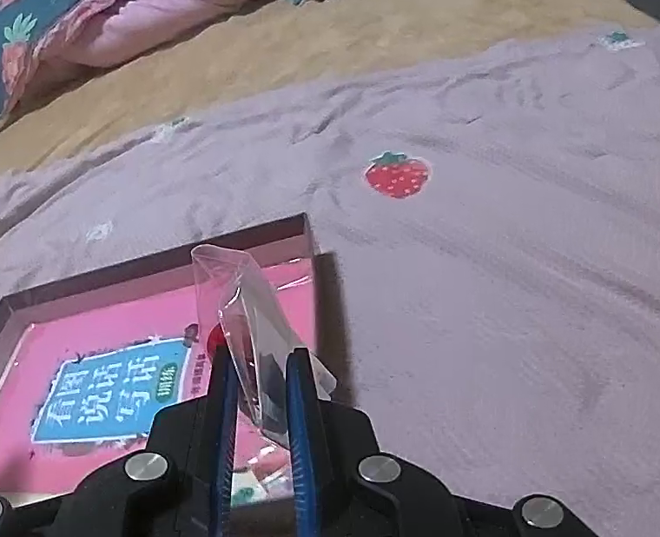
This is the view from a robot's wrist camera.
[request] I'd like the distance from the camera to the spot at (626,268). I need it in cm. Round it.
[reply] 30 cm
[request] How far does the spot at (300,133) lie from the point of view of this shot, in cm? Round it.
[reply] 56 cm
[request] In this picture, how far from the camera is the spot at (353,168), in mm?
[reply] 481 mm
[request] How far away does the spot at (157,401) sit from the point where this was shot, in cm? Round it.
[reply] 34 cm
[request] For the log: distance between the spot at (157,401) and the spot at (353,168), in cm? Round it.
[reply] 27 cm
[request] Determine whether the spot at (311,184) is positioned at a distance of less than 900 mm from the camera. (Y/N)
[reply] Y
